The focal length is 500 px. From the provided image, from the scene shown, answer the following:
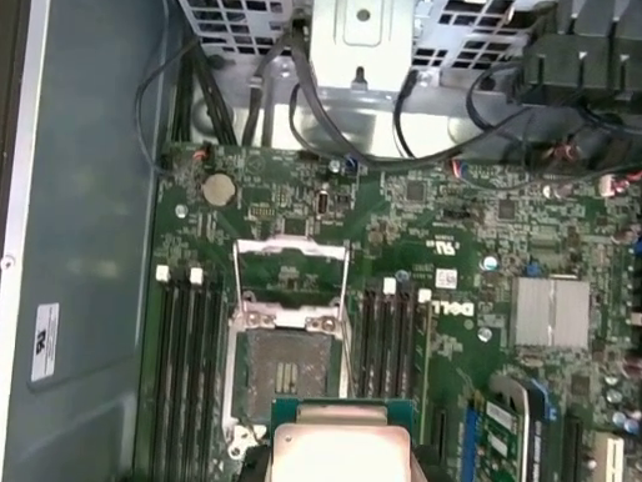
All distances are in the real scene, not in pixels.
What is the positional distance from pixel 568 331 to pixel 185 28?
30.3cm

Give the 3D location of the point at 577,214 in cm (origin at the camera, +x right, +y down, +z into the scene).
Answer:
(16.2, -1.7, 31.4)

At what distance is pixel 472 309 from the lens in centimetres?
30.8

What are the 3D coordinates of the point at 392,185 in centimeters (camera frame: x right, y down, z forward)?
(4.5, -3.5, 31.5)

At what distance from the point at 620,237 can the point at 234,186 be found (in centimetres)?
24.3

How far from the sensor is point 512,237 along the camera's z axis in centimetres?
31.2

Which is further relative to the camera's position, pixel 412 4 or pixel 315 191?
pixel 315 191

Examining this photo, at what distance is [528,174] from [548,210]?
0.085ft

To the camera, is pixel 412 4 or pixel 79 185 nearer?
pixel 79 185

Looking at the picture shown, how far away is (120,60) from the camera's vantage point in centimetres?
24.9

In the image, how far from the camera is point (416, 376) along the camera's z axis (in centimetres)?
30.2

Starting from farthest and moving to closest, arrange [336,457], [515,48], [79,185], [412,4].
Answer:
[515,48], [412,4], [79,185], [336,457]

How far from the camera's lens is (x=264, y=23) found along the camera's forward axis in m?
0.288

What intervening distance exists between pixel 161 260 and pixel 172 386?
7.8cm

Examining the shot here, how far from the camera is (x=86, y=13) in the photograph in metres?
0.204

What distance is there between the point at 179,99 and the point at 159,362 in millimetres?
173

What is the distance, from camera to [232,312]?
305mm

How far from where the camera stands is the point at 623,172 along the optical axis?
0.310m

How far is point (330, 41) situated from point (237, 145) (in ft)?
0.339

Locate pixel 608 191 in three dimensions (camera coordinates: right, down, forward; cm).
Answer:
(17.9, -3.1, 31.0)

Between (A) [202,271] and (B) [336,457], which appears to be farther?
(A) [202,271]

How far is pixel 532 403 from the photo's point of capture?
238mm

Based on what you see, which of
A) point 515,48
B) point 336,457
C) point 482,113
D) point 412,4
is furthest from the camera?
point 482,113
